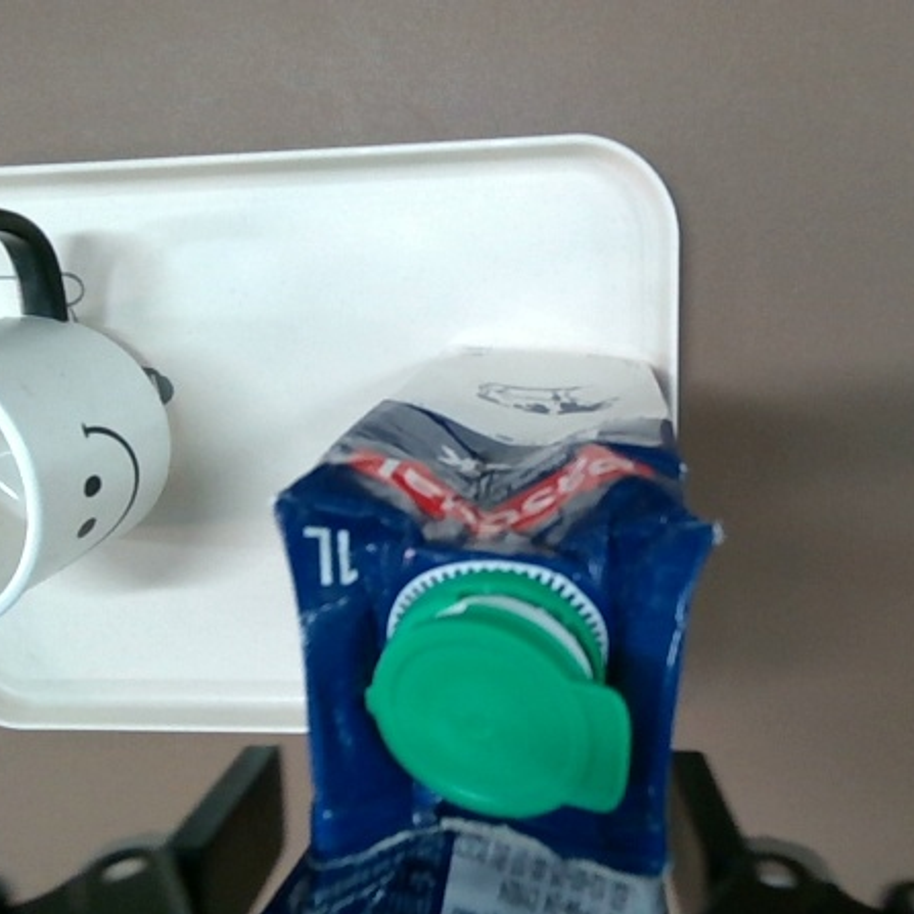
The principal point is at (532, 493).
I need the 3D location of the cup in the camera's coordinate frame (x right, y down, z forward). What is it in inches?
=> (-5.8, -0.7, 8.9)
